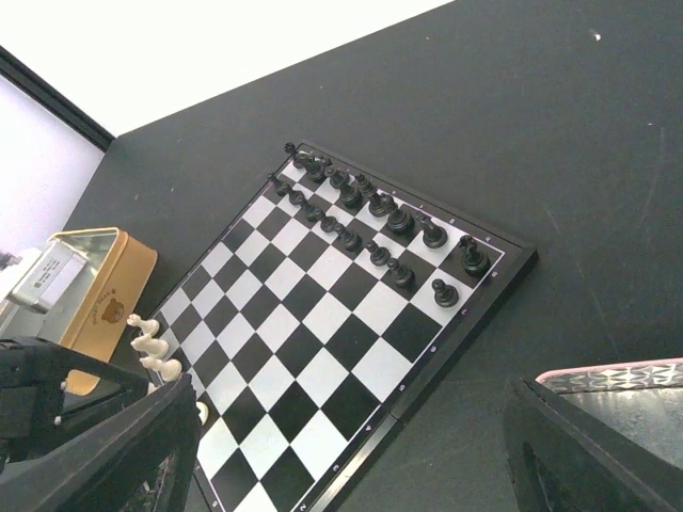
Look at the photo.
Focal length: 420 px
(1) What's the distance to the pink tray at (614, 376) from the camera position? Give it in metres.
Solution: 0.201
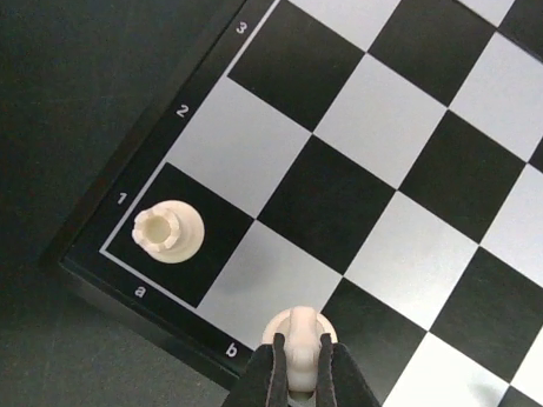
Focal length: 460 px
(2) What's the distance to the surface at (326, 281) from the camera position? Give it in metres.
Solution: 0.139
